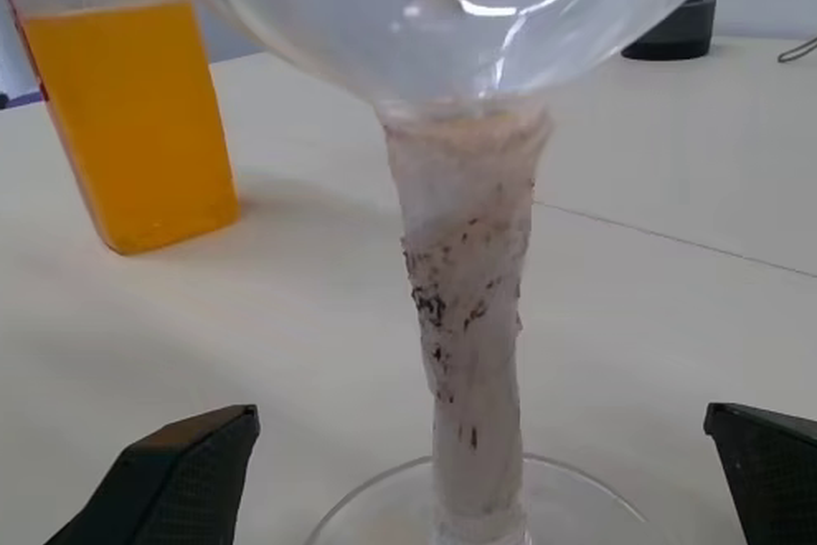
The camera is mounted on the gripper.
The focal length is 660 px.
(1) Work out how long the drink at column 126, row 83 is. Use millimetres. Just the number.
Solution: 88
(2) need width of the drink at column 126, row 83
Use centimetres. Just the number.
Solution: 6.0
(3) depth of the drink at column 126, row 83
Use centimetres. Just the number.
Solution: 24.3
